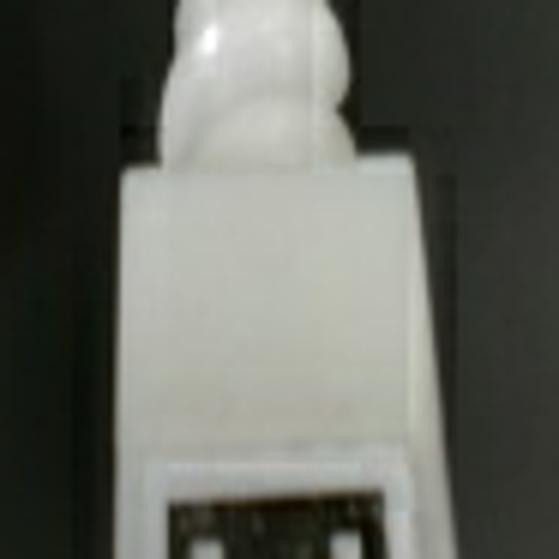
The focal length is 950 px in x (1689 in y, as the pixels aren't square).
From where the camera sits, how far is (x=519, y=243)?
176mm

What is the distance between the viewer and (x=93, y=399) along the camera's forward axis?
16.3 centimetres

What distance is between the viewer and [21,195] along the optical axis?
0.545ft

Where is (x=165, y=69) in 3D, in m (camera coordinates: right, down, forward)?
(-0.021, -0.022, 0.173)

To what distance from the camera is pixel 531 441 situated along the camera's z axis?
17.1 cm

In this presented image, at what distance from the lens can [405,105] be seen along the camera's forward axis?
178 millimetres

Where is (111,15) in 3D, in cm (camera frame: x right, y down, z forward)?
(-3.1, -2.8, 17.3)

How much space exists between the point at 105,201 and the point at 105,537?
0.03 meters

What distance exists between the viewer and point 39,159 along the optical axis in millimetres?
168

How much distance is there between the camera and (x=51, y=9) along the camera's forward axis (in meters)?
0.17

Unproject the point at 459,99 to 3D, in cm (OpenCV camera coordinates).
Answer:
(3.4, -1.9, 17.9)

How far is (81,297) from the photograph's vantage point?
0.17 meters

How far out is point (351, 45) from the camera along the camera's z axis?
0.18m
